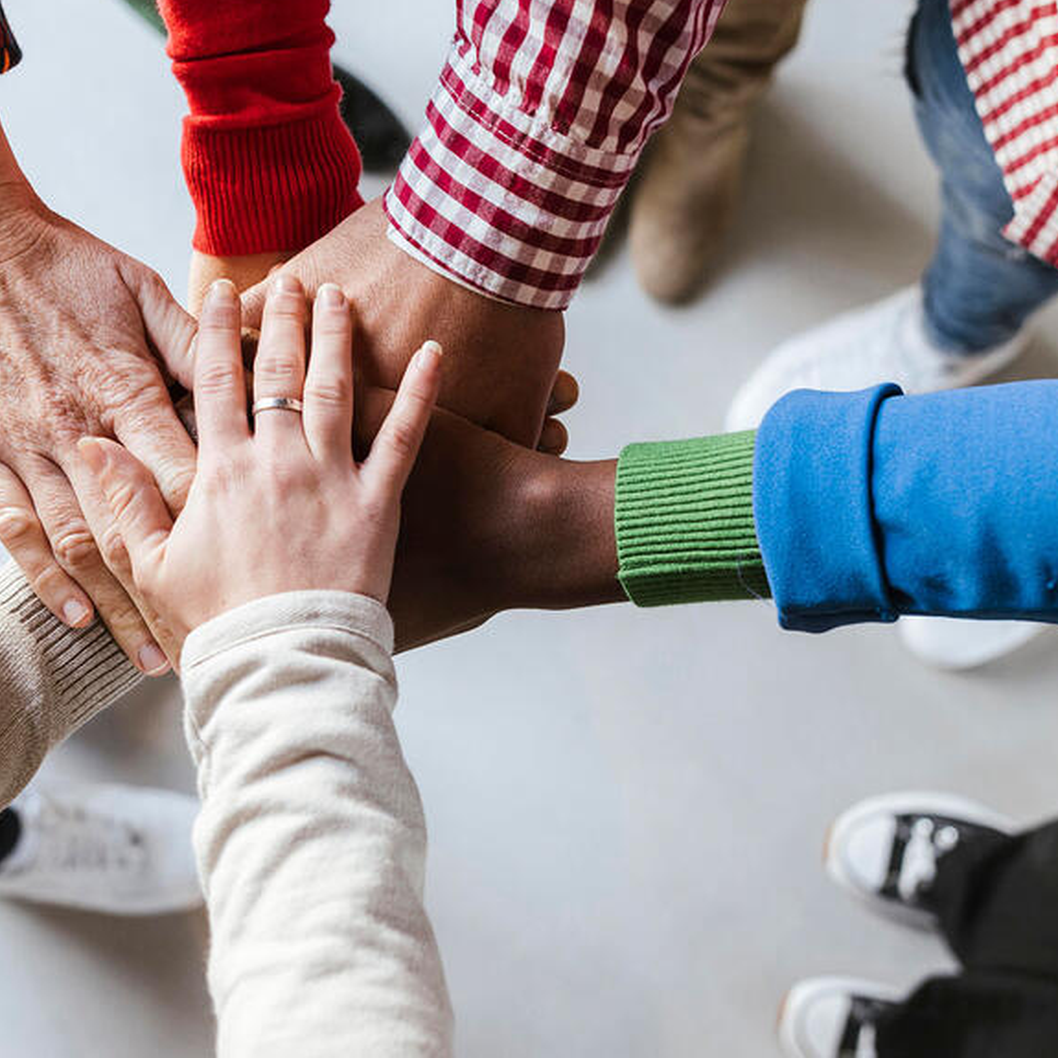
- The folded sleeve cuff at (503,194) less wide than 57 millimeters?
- no
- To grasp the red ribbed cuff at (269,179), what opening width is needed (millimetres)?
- 79 millimeters
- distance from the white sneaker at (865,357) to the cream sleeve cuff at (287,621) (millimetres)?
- 787 millimeters
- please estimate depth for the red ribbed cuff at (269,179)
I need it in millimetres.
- 928 millimeters
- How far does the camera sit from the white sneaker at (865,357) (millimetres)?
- 1355 millimeters
